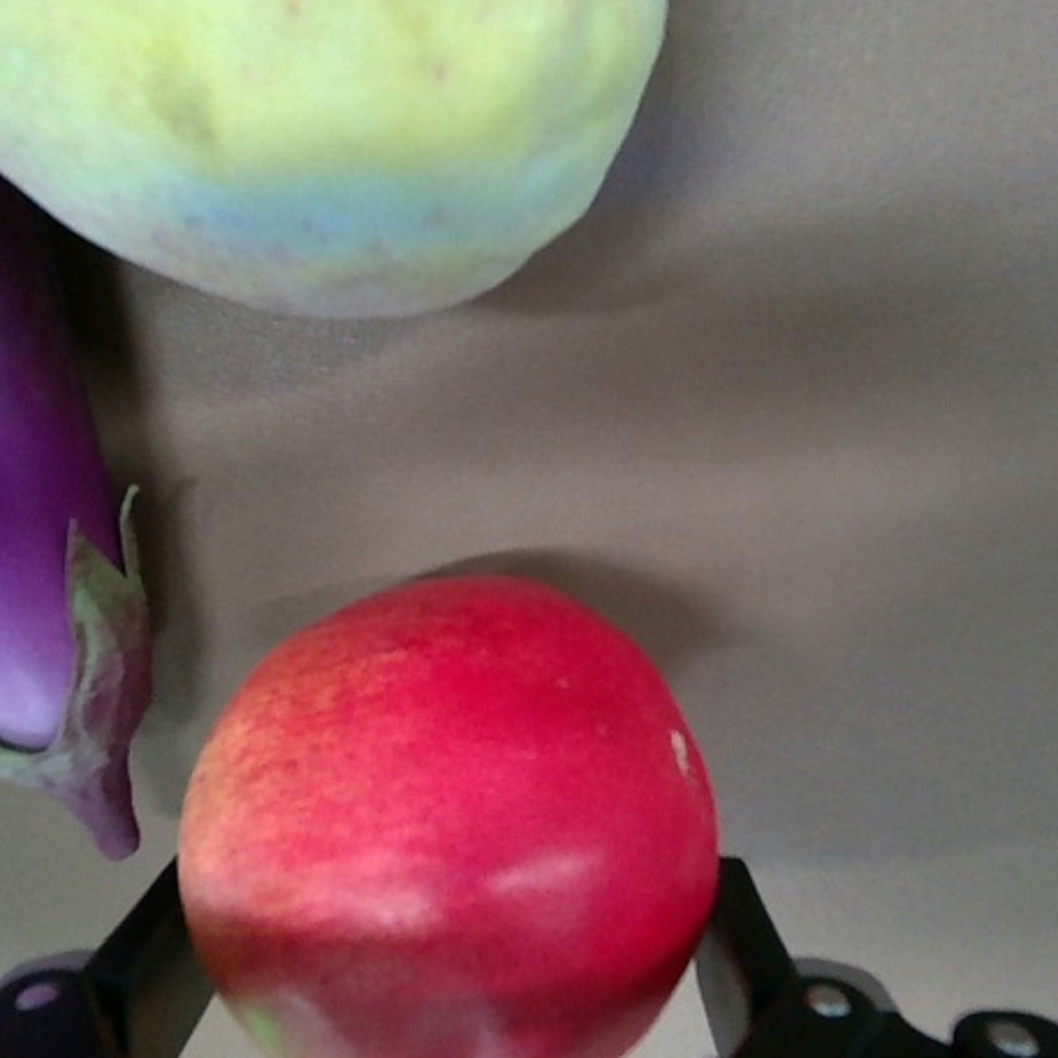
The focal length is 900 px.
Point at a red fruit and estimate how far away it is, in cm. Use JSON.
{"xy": [452, 834], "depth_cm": 10.9}
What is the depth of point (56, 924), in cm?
21.3
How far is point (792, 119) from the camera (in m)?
0.129
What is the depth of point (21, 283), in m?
0.130
